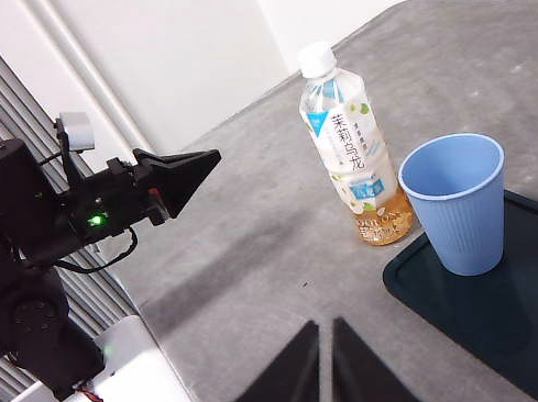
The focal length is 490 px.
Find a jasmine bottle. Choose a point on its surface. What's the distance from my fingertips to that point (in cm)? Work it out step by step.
Where the fingertips would meet: pixel (327, 335), depth ≈ 12.3 cm
Jasmine bottle: pixel (354, 163), depth ≈ 43.4 cm
Forward = object depth − fingertip depth = 43.4 − 12.3 = 31.1 cm
Right of the fingertips ≈ 2.7 cm
Down from the fingertips ≈ -7.7 cm
Distance = √(forward² + right² + down²) = √(31.1² + 2.7² + (-7.7)²) = 32.2 cm
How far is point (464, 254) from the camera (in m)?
0.418
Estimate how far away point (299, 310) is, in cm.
49.1
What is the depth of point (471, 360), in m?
0.385
